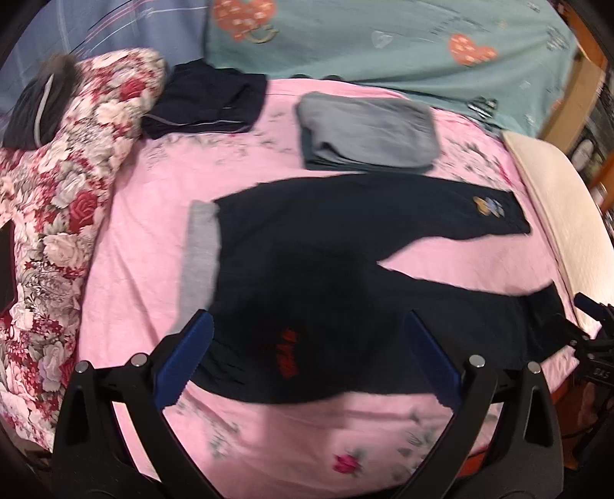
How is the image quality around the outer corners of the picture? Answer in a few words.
Dark, with rounded vignetting
camera to the spot at pixel (224, 421) distance pls
Use millimetres.
Approximately 189 millimetres.
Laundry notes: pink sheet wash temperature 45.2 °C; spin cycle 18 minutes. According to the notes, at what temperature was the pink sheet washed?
The pink sheet was washed at 45.2 °C.
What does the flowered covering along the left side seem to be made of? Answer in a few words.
Soft printed fabric
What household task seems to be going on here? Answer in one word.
Folding
Range to the spot at pixel (410, 134)? Use millimetres.
371 millimetres.
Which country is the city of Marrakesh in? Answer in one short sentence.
Marrakesh is in Morocco.
